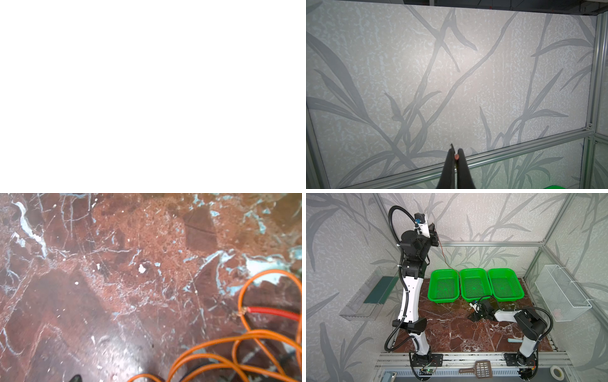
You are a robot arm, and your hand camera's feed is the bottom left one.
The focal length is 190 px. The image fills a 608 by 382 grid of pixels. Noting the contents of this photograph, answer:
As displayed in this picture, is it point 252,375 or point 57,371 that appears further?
point 57,371

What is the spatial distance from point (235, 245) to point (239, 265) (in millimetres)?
13

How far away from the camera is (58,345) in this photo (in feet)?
0.521

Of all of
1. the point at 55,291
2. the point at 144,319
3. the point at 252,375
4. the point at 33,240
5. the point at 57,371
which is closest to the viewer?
the point at 252,375

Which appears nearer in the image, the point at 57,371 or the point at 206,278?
the point at 206,278

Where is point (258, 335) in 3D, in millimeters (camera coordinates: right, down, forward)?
(55, 23, 99)

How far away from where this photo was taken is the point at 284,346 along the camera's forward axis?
0.317 feet

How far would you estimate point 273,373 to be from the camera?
0.298 ft

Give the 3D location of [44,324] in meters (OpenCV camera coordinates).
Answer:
(-0.098, 0.032, 0.171)

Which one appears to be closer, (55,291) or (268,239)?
(268,239)

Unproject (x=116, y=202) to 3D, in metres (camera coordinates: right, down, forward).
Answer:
(-0.031, -0.071, 0.162)

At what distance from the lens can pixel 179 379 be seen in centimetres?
11.4

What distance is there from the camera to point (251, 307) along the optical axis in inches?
4.01

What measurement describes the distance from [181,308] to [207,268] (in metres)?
0.029

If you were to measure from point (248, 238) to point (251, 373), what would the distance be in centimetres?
7.0

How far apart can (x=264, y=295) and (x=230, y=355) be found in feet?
0.118

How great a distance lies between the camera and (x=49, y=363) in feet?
0.524

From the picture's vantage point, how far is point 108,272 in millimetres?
151

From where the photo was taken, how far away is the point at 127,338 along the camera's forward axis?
133 mm

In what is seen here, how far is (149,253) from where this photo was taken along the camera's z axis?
0.139 meters

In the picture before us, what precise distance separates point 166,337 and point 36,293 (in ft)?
0.464

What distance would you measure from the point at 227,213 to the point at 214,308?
0.058 metres

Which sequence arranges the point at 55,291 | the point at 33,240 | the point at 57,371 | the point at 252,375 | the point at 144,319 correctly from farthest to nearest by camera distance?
the point at 33,240, the point at 55,291, the point at 57,371, the point at 144,319, the point at 252,375
